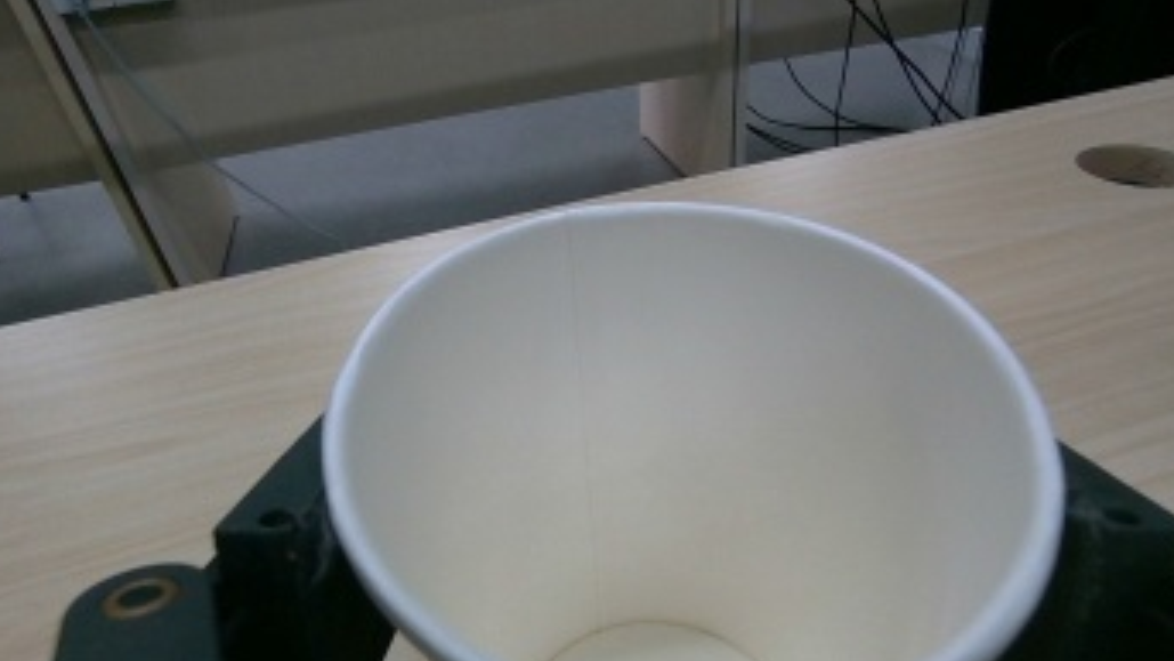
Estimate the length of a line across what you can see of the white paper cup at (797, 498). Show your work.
Physical size: about 6.6 cm
Edge pixels: (330, 498), (1059, 498)
Size in pixels = 1059 - 330 = 729 px
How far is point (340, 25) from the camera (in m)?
1.313
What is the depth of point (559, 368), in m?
0.112
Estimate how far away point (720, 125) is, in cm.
162.2
